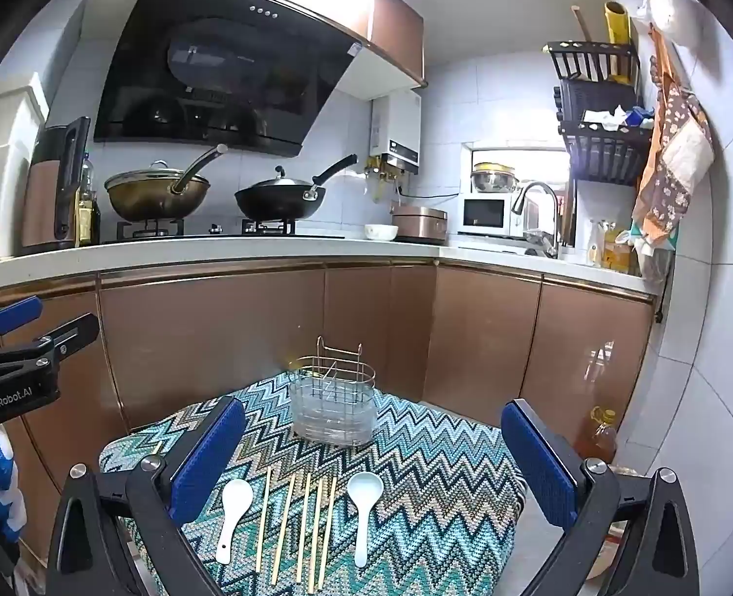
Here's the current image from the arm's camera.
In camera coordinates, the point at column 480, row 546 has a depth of 25.5 centimetres.
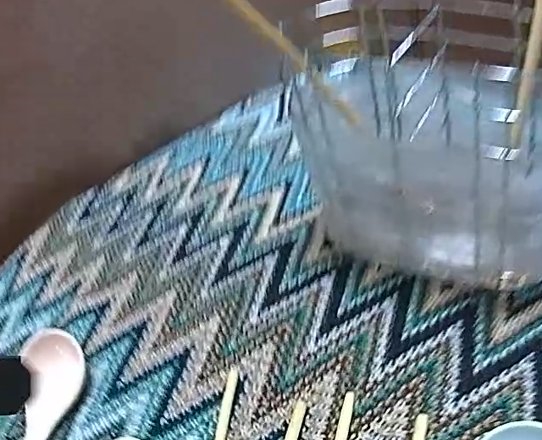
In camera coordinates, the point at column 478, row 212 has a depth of 23.4 centimetres.
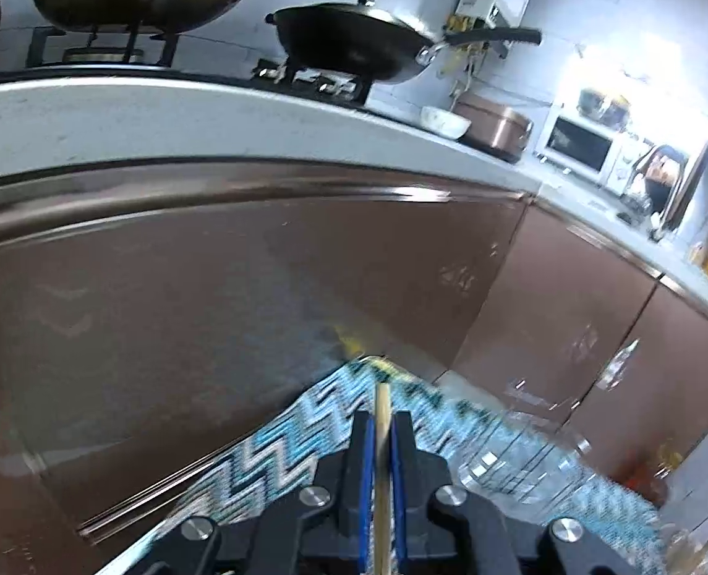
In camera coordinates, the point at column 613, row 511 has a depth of 39.8 centimetres.
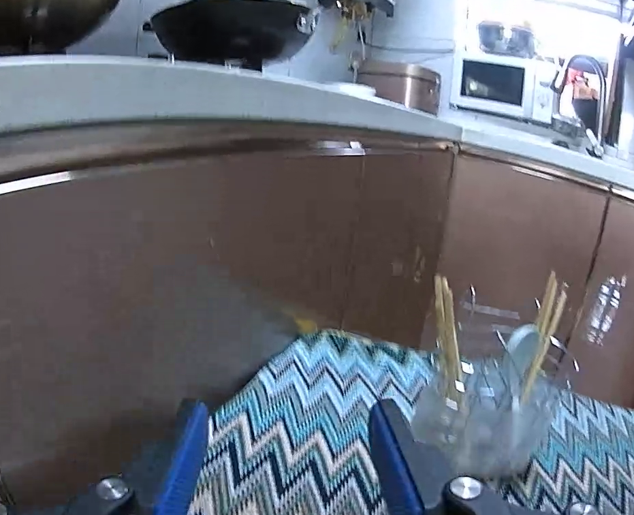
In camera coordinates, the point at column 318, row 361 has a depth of 54.0 centimetres.
